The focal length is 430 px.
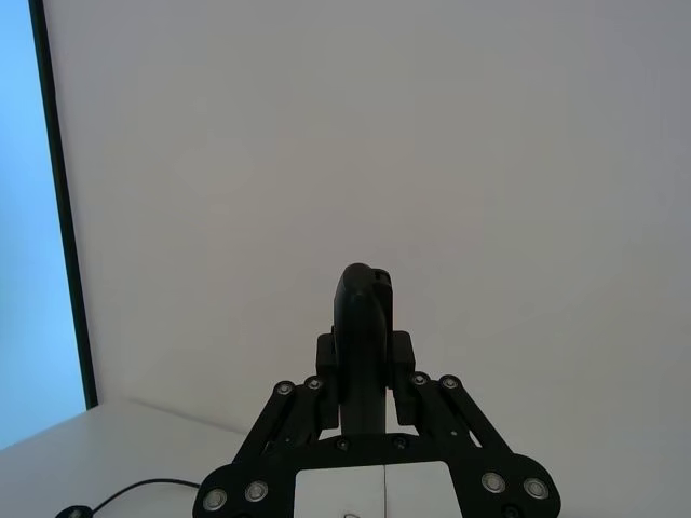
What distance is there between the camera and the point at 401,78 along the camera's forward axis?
465 millimetres

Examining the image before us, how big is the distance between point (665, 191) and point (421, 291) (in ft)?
0.834

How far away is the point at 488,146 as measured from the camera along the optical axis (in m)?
0.439

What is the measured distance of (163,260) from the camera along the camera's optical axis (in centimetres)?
69.2

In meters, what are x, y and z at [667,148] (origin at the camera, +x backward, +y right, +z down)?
(-0.372, 0.283, -0.098)

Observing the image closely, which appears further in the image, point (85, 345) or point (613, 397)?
point (85, 345)

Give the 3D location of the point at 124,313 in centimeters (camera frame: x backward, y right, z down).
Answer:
(-76.8, -40.6, 9.9)

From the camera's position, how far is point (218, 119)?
23.04 inches

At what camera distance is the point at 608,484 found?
0.448 metres

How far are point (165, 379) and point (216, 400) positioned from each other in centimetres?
11.8

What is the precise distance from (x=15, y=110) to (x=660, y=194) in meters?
0.995

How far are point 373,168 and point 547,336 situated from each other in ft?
0.876

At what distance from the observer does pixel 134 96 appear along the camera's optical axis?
645mm

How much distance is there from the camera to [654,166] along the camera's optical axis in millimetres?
379

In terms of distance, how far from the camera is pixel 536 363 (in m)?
0.457

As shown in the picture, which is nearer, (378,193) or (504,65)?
(504,65)

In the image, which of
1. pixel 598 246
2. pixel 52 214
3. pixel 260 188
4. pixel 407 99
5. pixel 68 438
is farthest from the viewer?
pixel 52 214

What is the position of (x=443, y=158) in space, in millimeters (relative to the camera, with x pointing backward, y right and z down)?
(-462, 104, -110)

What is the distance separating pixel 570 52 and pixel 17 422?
1.319m

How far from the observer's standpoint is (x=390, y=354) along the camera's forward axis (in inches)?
6.24

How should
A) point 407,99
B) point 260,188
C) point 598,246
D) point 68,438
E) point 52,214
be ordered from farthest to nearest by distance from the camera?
point 52,214 → point 68,438 → point 260,188 → point 407,99 → point 598,246

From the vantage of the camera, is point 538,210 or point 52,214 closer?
point 538,210

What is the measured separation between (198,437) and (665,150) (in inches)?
27.46
